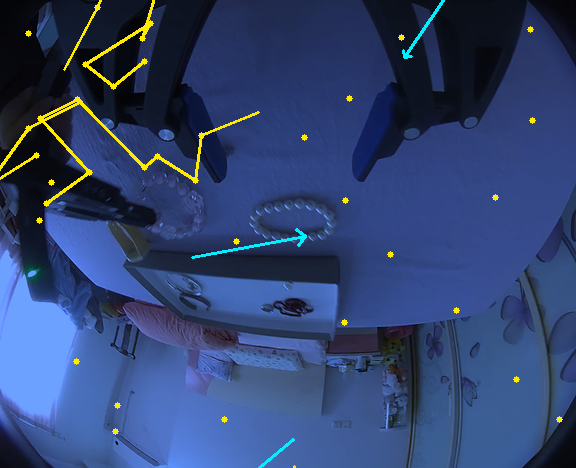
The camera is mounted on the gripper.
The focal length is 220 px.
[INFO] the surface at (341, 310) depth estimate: 34 centimeters
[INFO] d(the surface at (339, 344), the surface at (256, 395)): 97 centimeters
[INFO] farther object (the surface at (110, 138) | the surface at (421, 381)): The surface at (421, 381)
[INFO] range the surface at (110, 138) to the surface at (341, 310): 40 centimeters
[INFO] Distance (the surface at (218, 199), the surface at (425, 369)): 205 centimeters
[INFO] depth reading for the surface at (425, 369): 134 centimeters
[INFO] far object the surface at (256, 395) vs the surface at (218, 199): The surface at (256, 395)
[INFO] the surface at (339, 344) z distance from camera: 169 centimeters
